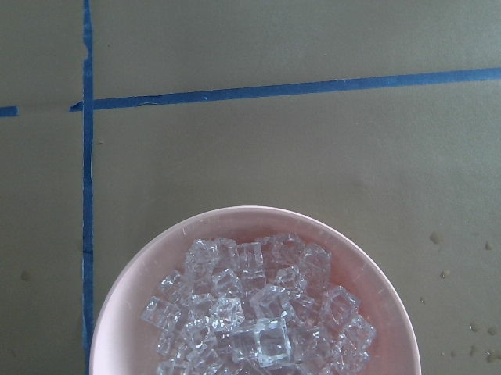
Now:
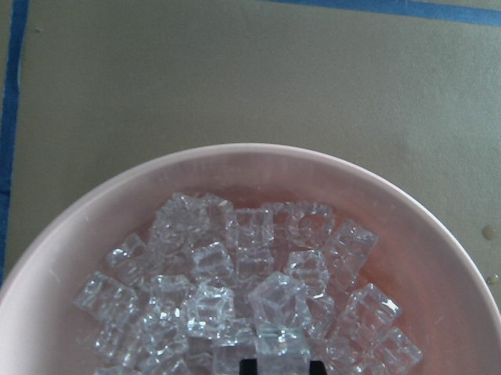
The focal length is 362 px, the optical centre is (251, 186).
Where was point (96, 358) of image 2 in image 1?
[158, 355]
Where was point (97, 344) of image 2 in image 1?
[158, 346]
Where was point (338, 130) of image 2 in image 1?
[308, 178]
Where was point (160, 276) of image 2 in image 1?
[193, 296]
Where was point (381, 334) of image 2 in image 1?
[348, 320]
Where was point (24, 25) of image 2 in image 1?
[91, 140]
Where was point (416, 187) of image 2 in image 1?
[372, 211]
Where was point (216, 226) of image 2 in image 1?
[225, 257]
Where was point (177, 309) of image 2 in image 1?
[207, 317]
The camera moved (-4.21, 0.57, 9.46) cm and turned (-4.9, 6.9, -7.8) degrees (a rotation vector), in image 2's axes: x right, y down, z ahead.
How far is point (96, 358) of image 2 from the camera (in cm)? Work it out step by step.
Match in image 1: (158, 355)
Lens distortion: small
With the camera's turn undone = (158, 355) rotated by (4.9, -6.9, 7.8) degrees = (93, 308)
Parallax in y = 308 - 358 = -50 px
Pixels from centre = 308 - 186 = 122 px
Depth = (focal length · move down - pixels from centre · move ahead) / parallax = (362 · 0.57 - 122 · 9.46) / (-50) = (206.34 - 1154.12) / (-50) = -947.78 / (-50) = 19.0 cm
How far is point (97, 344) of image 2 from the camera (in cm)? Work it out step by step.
Match in image 1: (158, 346)
Lens distortion: small
With the camera's turn undone = (158, 346) rotated by (4.9, -6.9, 7.8) degrees = (94, 299)
Parallax in y = 299 - 344 = -45 px
Pixels from centre = 299 - 186 = 113 px
Depth = (focal length · move down - pixels from centre · move ahead) / parallax = (362 · 0.57 - 113 · 9.46) / (-45) = (206.34 - 1068.98) / (-45) = -862.64 / (-45) = 19.2 cm
